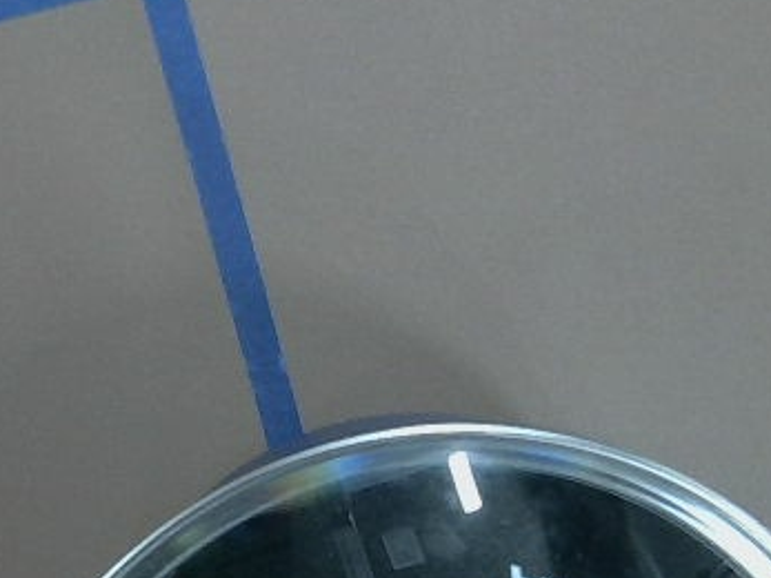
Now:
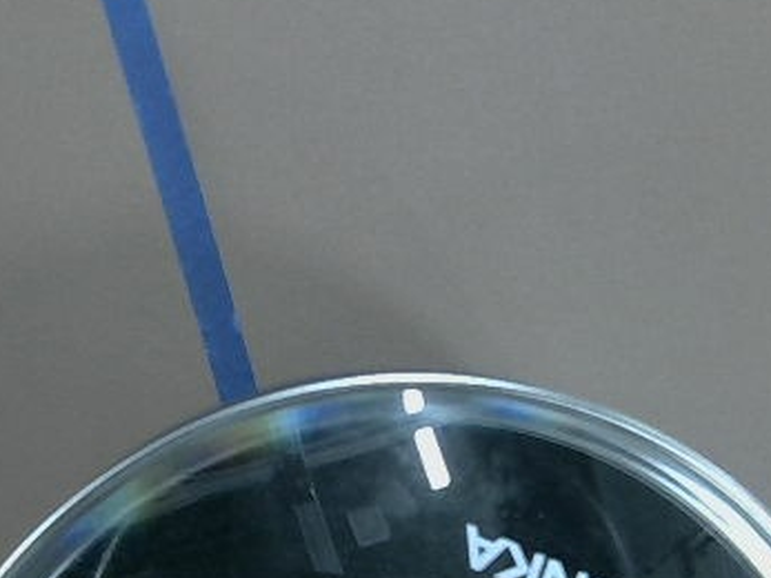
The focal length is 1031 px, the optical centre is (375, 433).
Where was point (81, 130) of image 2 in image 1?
[136, 176]
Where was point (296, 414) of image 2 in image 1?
[348, 462]
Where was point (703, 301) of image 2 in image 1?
[739, 346]
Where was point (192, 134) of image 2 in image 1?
[243, 181]
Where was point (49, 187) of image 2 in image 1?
[105, 232]
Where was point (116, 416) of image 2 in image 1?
[165, 454]
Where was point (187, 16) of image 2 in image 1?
[241, 67]
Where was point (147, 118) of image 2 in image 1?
[201, 166]
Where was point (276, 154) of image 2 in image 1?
[325, 201]
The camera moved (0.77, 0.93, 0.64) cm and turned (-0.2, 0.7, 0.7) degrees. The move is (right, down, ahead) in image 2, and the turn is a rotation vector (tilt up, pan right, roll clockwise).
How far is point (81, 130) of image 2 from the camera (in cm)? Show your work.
Same point in image 1: (136, 176)
Lens distortion: small
Without the rotation = (136, 176) rotated by (0.2, -0.7, -0.7) degrees = (119, 174)
Disparity in y = 174 - 130 = 44 px
Pixels from centre = 174 - 433 = -259 px
Depth = (focal length * move down - pixels from centre * move ahead) / disparity = (1031 * 0.93 - (-259) * 0.64) / 44 = (958.83 - (-165.76)) / 44 = 1124.59 / 44 = 25.6 cm
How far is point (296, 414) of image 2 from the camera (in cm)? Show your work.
Same point in image 1: (348, 462)
Lens distortion: small
Without the rotation = (348, 462) rotated by (0.2, -0.7, -0.7) degrees = (336, 459)
Disparity in y = 459 - 414 = 45 px
Pixels from centre = 459 - 433 = 26 px
Depth = (focal length * move down - pixels from centre * move ahead) / disparity = (1031 * 0.93 - 26 * 0.64) / 45 = (958.83 - 16.64) / 45 = 942.19 / 45 = 20.9 cm
